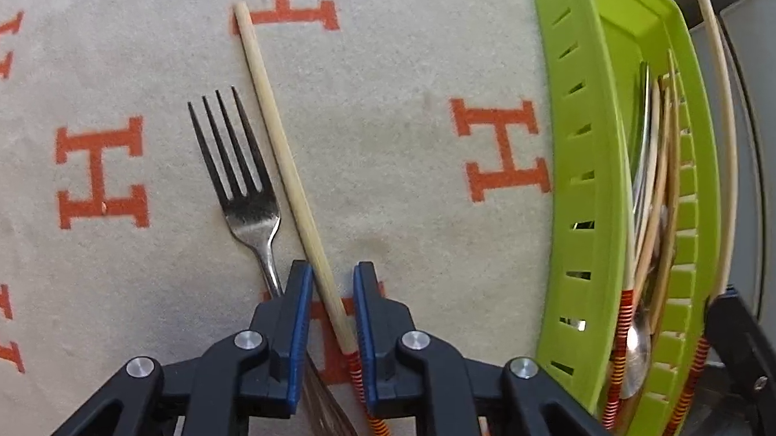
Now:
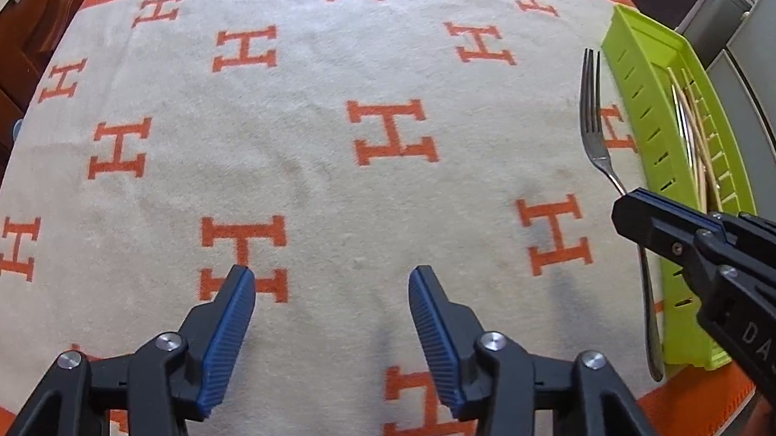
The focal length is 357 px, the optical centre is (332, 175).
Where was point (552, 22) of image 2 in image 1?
out of view
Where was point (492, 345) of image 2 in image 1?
on the gripper
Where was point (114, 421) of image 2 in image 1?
out of view
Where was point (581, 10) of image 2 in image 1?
out of view
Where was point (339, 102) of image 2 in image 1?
[50, 131]
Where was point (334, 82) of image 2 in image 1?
[51, 98]
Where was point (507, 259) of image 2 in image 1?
hidden
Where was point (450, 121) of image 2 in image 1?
[177, 155]
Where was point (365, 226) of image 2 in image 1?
[69, 309]
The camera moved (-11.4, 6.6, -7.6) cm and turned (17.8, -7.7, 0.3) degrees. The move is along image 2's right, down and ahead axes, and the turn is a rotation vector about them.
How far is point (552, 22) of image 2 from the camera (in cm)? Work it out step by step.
Same point in image 1: out of view, so can't triangulate
Estimated depth ~ 25.9 cm
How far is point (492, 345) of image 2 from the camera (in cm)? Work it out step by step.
Same point in image 1: it moves with the camera, so can't triangulate
Estimated depth ~ 7.3 cm
